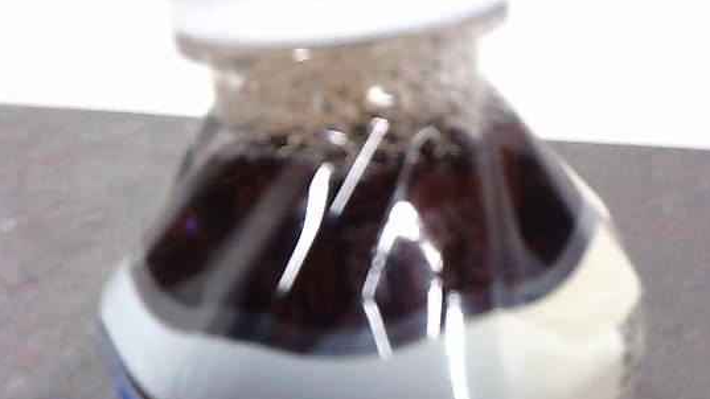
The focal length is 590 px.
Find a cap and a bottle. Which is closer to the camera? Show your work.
Cap: pixel (295, 11), depth: about 36.5 cm
Bottle: pixel (372, 324), depth: about 15.8 cm
Comparison: 15.8 < 36.5
Answer: bottle
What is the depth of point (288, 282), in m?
0.16
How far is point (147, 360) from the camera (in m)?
0.20
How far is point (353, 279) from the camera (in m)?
0.17
